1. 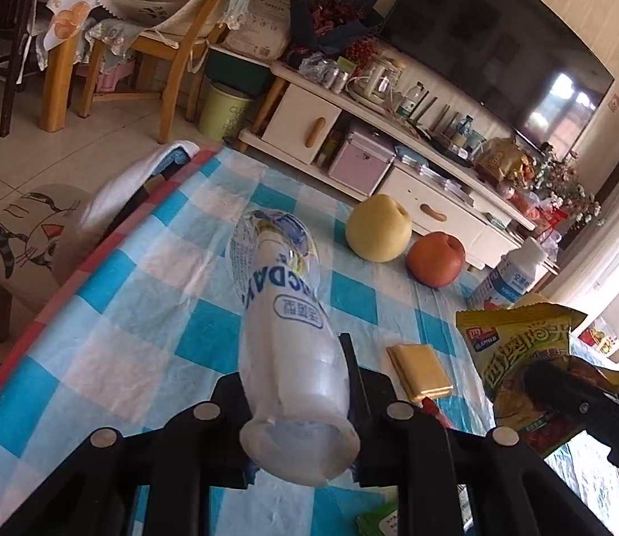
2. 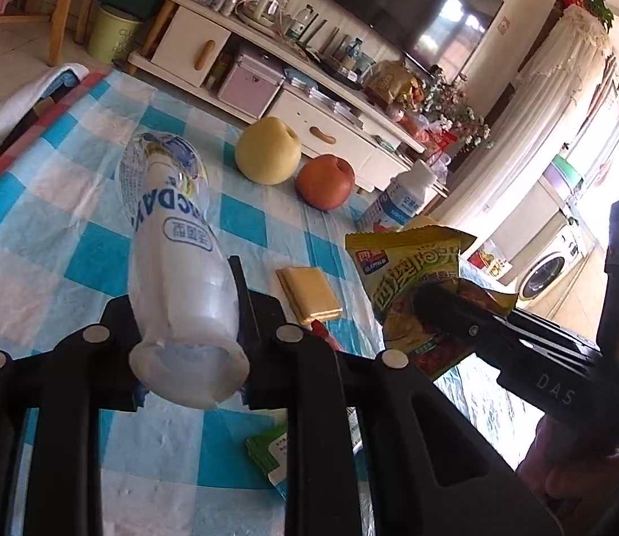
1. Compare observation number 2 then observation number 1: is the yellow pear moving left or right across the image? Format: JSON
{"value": "right"}
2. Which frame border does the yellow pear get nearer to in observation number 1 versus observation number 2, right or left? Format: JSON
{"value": "right"}
